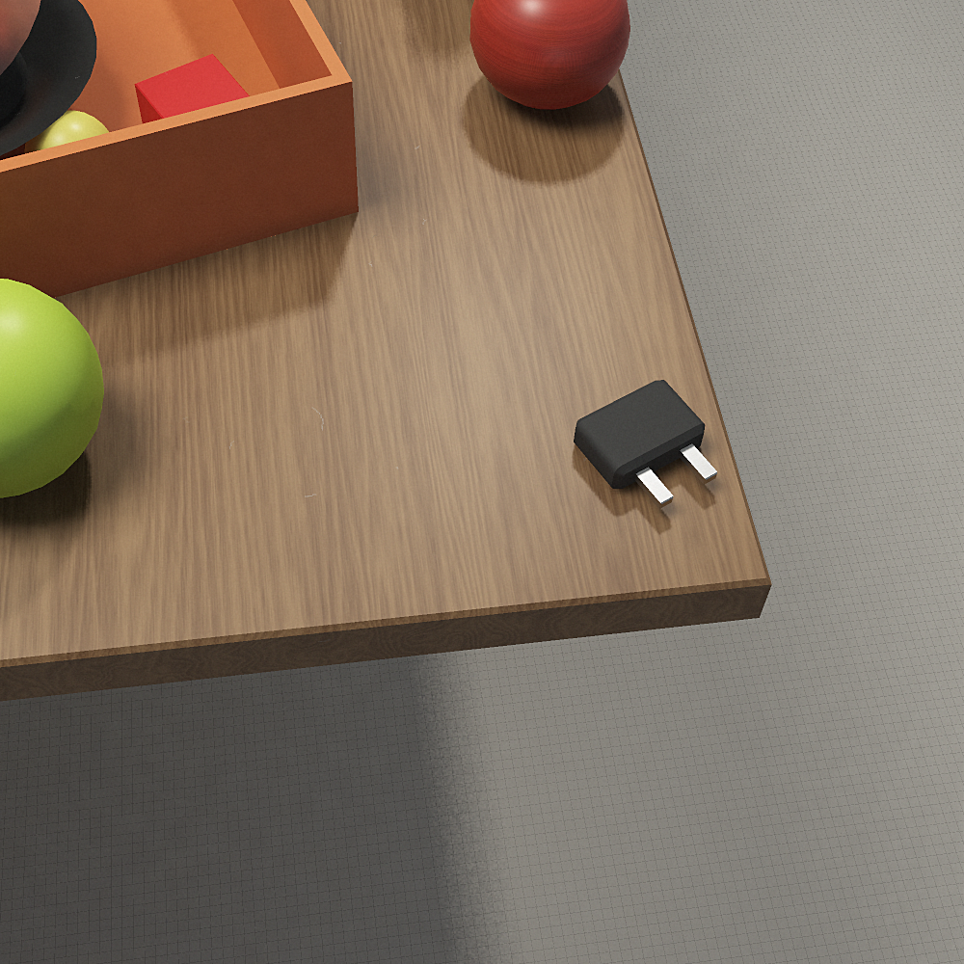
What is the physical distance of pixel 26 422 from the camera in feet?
1.726

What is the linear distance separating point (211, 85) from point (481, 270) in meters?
0.146

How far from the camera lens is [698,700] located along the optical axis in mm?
1516

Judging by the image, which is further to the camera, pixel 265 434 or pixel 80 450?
pixel 265 434

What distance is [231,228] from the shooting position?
647 mm

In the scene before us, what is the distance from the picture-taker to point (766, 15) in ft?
7.095

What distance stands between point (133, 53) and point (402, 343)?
0.228m

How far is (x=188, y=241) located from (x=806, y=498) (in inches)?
45.08

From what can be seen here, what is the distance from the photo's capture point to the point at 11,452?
0.529 meters

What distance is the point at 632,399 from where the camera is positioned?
23.39 inches

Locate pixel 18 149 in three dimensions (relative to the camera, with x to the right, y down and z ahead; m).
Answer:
(-0.216, -0.155, 0.683)

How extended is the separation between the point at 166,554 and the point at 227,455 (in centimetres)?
5.1

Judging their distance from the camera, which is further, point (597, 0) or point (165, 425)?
point (597, 0)

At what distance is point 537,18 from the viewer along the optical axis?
0.661 metres

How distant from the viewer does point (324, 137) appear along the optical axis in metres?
0.628

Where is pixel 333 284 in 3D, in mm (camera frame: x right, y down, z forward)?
(-65, -87, 645)

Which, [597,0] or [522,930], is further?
[522,930]

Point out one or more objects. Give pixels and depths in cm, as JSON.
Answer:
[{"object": "plug", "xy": [644, 440], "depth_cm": 58.3}]
